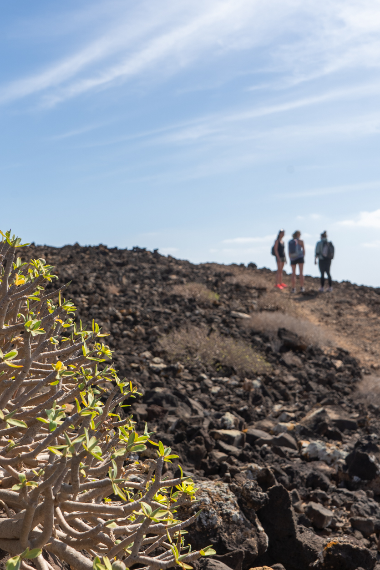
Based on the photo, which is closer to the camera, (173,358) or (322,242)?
(173,358)

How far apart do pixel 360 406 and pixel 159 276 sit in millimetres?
8724

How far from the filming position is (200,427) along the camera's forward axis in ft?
21.1

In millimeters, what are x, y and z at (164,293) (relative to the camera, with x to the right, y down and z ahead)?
(-657, 219, 15422)

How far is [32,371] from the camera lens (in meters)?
3.21

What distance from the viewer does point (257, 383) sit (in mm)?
9725

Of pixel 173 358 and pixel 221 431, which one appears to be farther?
pixel 173 358

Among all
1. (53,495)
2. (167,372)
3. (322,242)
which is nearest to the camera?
(53,495)

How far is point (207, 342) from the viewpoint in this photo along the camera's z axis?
11.1 m

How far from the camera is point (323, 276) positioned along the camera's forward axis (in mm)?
22930

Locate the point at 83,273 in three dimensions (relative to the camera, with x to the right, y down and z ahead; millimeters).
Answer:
(-2786, -290, 15400)

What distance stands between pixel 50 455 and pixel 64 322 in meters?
1.21

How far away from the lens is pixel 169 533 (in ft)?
9.04

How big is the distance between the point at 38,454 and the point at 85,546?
45 cm

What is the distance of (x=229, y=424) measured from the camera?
720 cm

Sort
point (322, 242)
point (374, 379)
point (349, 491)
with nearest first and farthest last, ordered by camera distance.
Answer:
1. point (349, 491)
2. point (374, 379)
3. point (322, 242)

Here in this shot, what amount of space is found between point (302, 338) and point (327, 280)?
36.0 feet

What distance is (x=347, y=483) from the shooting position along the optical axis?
6437 millimetres

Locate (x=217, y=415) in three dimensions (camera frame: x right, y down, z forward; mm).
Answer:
(346, 1679, 7681)

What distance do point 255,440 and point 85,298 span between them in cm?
665

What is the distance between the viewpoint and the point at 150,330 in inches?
453

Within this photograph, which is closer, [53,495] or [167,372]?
[53,495]

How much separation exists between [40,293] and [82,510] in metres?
2.41
